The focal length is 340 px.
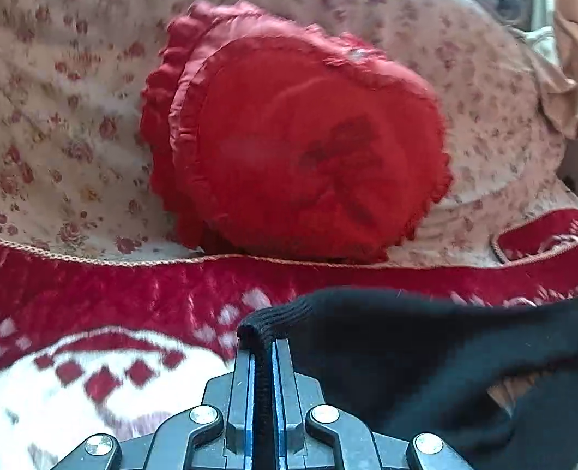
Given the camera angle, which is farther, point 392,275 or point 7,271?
point 392,275

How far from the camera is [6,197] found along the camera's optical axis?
0.309m

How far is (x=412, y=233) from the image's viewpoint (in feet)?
1.667

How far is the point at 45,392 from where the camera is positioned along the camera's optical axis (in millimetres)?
175

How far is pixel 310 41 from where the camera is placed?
12.80 inches

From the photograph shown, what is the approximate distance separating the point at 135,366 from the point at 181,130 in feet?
0.720

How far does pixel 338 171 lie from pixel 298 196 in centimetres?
5.3

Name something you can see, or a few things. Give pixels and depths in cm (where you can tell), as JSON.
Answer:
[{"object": "black knit pants", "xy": [417, 350]}, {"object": "red heart-shaped frilled cushion", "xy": [297, 143], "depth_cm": 33.2}]

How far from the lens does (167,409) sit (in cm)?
19.2

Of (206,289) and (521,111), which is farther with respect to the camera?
(521,111)

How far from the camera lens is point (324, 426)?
0.071 metres

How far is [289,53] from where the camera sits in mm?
313

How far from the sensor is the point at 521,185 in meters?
0.673

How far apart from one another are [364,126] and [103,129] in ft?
1.016

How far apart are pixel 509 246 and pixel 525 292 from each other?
0.202 meters

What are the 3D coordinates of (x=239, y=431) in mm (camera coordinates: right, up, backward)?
(-11, -46, -69)

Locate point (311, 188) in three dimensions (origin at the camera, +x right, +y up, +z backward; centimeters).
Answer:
(2.4, 5.0, -35.6)

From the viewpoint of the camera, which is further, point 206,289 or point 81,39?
point 81,39
